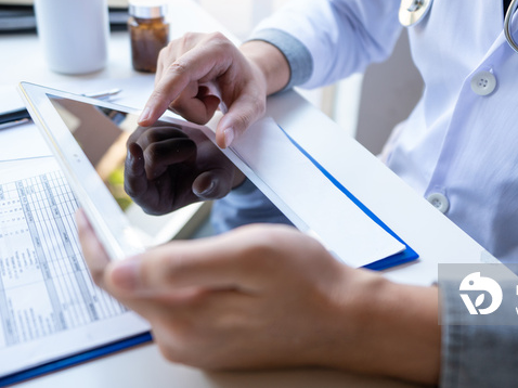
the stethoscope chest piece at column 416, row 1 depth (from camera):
66 centimetres
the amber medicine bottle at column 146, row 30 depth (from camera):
73 centimetres
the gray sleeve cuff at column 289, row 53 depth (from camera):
70 centimetres
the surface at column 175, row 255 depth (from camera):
40 centimetres
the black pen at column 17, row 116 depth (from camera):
65 centimetres
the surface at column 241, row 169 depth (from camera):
55 centimetres
